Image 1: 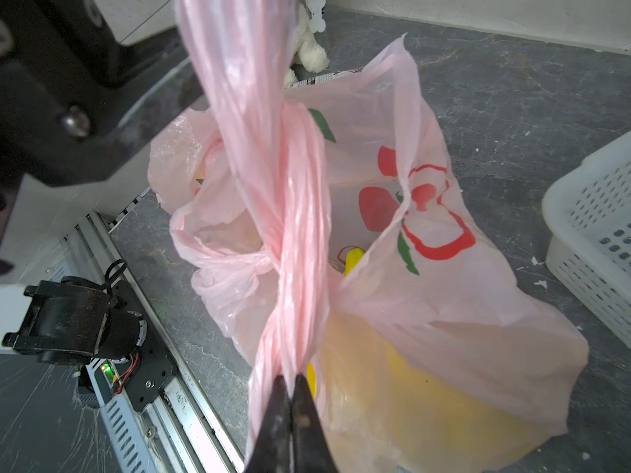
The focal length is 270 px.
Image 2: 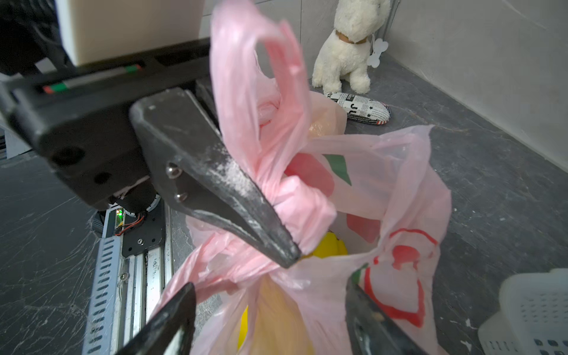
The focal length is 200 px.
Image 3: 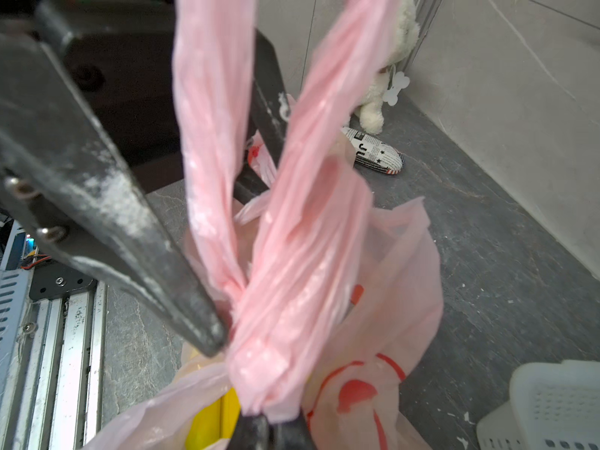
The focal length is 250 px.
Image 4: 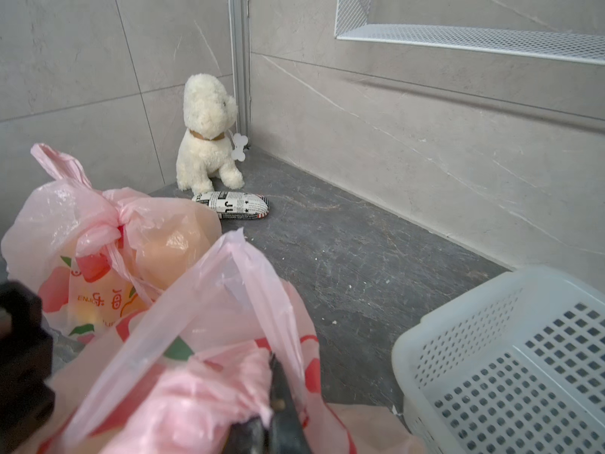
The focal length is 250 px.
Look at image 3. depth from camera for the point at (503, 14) I'd say 518mm.
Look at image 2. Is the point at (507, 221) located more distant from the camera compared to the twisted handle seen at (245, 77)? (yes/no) yes
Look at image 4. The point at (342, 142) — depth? Approximately 608mm.
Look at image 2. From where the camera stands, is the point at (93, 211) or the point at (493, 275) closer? Going with the point at (493, 275).
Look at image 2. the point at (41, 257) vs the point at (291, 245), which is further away the point at (41, 257)
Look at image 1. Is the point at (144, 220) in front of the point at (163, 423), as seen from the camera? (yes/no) no
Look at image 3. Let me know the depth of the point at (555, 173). Its depth is about 487mm.
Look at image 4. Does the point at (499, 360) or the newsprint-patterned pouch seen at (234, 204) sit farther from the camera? That would be the newsprint-patterned pouch seen at (234, 204).
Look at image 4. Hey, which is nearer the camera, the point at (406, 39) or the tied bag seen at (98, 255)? The tied bag seen at (98, 255) is closer to the camera.
